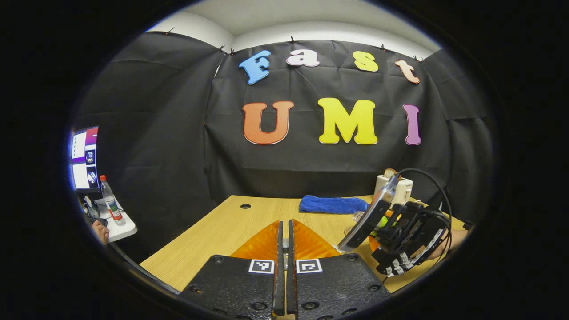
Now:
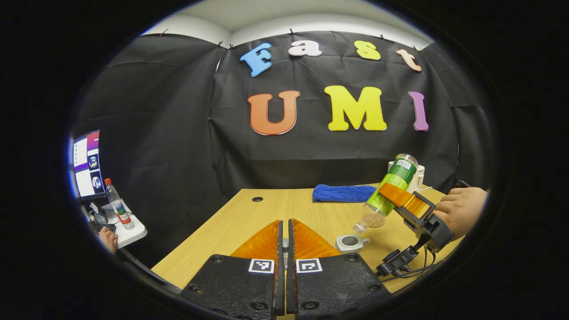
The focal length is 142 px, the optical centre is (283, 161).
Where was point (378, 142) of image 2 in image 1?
[367, 156]
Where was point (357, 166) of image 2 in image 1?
[345, 178]
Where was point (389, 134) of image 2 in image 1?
[379, 148]
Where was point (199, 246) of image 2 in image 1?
[187, 246]
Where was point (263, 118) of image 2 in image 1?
[256, 127]
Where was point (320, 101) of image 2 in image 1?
[313, 113]
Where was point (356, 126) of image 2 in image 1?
[347, 139]
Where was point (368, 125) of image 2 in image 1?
[359, 138]
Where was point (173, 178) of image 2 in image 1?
[165, 180]
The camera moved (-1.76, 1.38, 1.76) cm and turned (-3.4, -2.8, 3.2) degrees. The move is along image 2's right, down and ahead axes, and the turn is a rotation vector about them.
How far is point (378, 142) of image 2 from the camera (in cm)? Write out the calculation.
Match in image 1: (367, 156)
Lens distortion: too large to triangulate
Estimated depth ≈ 63.8 cm
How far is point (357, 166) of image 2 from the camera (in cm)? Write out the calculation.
Match in image 1: (345, 178)
Lens distortion: too large to triangulate
Estimated depth ≈ 67.3 cm
